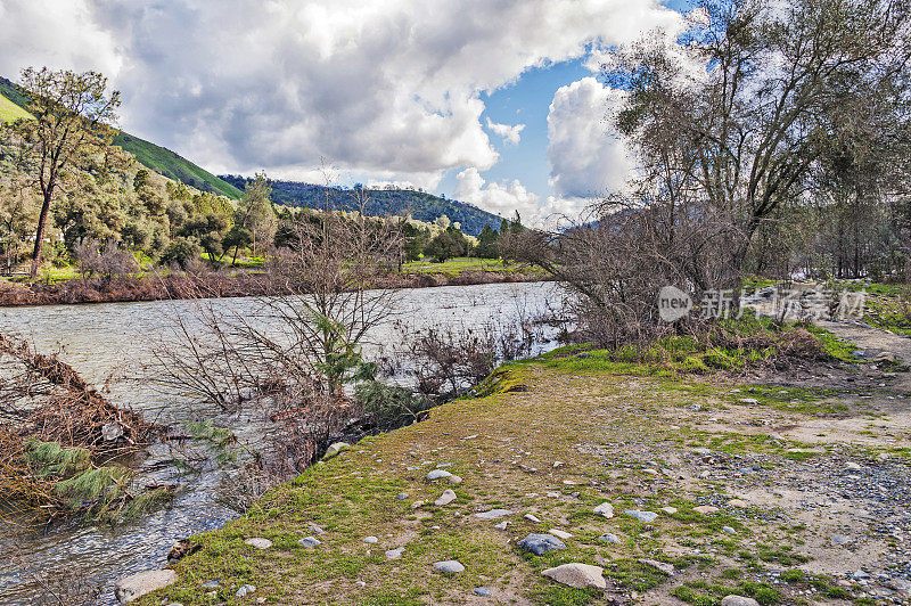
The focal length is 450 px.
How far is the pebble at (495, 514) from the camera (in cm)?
401.6
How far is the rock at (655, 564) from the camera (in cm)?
303.9
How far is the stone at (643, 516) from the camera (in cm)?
382.6
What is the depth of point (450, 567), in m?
3.203
